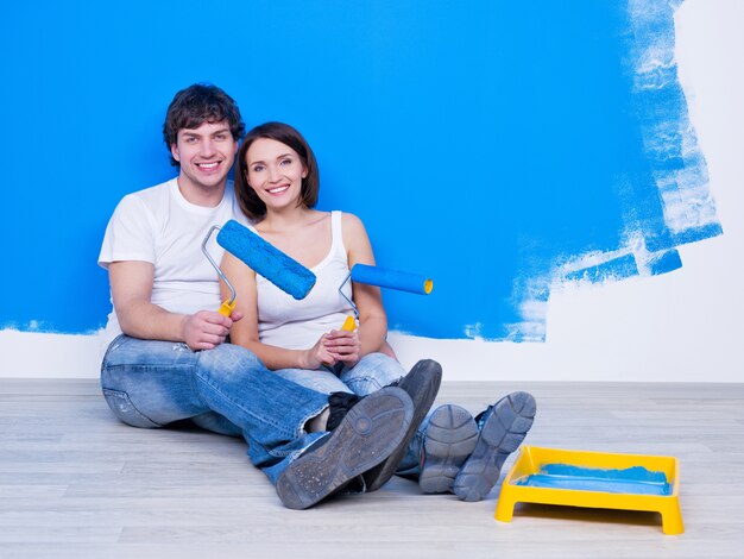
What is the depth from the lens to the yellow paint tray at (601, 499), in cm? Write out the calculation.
Edge pixels: (502, 482), (679, 496)
Physical span parallel to the image plane ≈ 31.7 cm
Span in the image = √((679 − 502)² + (496 − 482)²) = 178 px
Focal length ≈ 1000 px
Depth = focal length × physical span / span in the image = 1000 × 31.7 / 178 = 178.1 cm
